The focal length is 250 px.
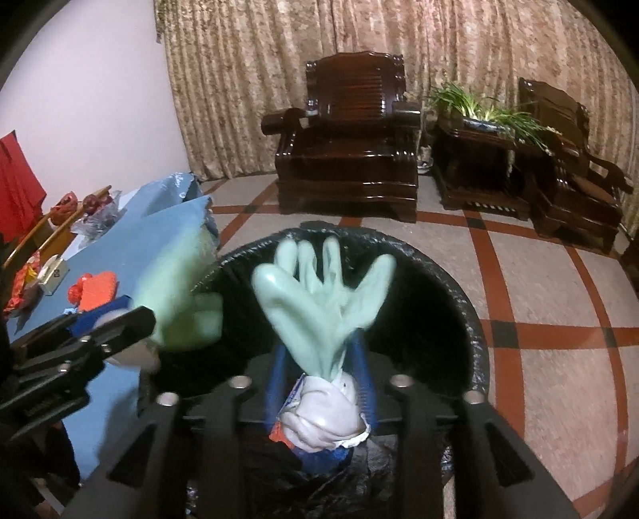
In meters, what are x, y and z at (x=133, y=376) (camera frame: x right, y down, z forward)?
(-0.231, 0.130, 0.220)

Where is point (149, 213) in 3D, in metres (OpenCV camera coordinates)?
(-0.596, -0.207, 0.695)

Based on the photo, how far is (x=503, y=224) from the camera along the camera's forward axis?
1.140 metres

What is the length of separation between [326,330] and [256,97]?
236.1cm

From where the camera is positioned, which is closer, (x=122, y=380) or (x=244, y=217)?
(x=122, y=380)

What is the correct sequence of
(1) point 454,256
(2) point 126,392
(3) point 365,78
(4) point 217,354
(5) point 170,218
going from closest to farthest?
1. (2) point 126,392
2. (4) point 217,354
3. (5) point 170,218
4. (1) point 454,256
5. (3) point 365,78

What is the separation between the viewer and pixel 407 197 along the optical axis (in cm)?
116.6

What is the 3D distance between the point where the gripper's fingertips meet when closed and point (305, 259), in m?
0.050

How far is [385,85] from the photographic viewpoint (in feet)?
4.218

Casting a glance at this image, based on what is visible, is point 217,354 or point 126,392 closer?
point 126,392

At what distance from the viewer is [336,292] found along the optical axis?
0.130 m

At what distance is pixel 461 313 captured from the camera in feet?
0.656

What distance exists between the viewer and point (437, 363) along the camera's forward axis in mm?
236

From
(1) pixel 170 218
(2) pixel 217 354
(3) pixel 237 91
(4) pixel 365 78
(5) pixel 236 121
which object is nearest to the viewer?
(2) pixel 217 354

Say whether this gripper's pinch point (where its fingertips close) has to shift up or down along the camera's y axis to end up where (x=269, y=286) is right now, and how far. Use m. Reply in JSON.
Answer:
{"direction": "up", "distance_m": 0.030}

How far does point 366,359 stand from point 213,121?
2640 millimetres

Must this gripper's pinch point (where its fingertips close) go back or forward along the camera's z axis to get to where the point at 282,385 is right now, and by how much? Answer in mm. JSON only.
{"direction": "back", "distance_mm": 46}

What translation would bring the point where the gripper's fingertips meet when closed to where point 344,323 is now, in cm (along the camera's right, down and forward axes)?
(1.1, -1.2, -1.6)

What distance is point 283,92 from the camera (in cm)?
168.9

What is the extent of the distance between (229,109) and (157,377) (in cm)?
244.4

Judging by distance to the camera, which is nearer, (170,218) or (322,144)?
(170,218)

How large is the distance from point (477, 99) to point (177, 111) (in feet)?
9.108

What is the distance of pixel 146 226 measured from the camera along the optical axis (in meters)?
0.515

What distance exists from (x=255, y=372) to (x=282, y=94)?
7.464ft

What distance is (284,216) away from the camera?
1477 mm

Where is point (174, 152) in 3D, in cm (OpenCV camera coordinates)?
(-156.4, -129.6, 208.4)

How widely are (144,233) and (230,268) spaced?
1.266 feet
